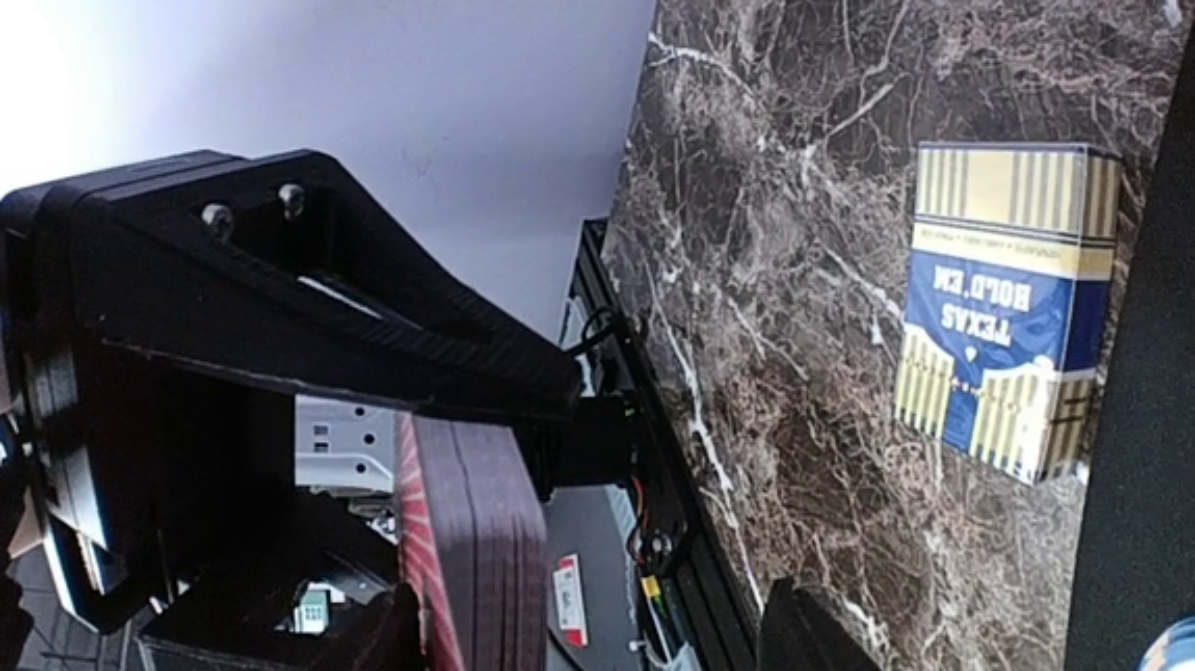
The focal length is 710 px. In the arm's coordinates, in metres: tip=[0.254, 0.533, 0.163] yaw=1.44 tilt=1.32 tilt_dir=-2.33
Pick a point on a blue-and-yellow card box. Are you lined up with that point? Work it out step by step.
Blue-and-yellow card box: pixel (1006, 306)
Where the gripper would land if it went straight down: (1145, 493)
Error right in the image ≈ -0.034 m
Error up in the image ≈ 0.052 m
Image right, in the arm's axes = (cos(yaw), sin(yaw)) = (cos(1.44), sin(1.44)) = (0.130, 0.991)
Image up, in the arm's axes = (-sin(yaw), cos(yaw)) = (-0.991, 0.130)
Move = error right × image right + error up × image up = -0.034 × (0.130, 0.991) + 0.052 × (-0.991, 0.130) = (-0.056, -0.027) m
Goal = tip + move = (0.254, 0.533) + (-0.056, -0.027) = (0.198, 0.506) m
Length of the move = √((-0.056)² + (-0.027)²) = 0.062 m
Lined up (within 0.02 m)? 0.062 ≥ 0.02, so no
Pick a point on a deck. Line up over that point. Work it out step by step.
Deck: pixel (474, 597)
Where the gripper would land if it went straight down: (1145, 493)
Error right in the image ≈ 0.010 m, after correcting for the viewing angle (in raw pixels, the point is left of the landing spot)
Error up in the image ≈ 0.009 m, after correcting for the viewing angle (in raw pixels, the point is below the landing spot)
Image right, in the arm's axes = (cos(yaw), sin(yaw)) = (cos(1.44), sin(1.44)) = (0.130, 0.991)
Image up, in the arm's axes = (-sin(yaw), cos(yaw)) = (-0.991, 0.130)
Move = error right × image right + error up × image up = 0.010 × (0.130, 0.991) + 0.009 × (-0.991, 0.130) = (-0.008, 0.011) m
Goal = tip + move = (0.254, 0.533) + (-0.008, 0.011) = (0.246, 0.544) m
Length of the move = √((-0.008)² + 0.011²) = 0.014 m
Lined up before the move (within 0.02 m)? 0.014 < 0.02, so yes
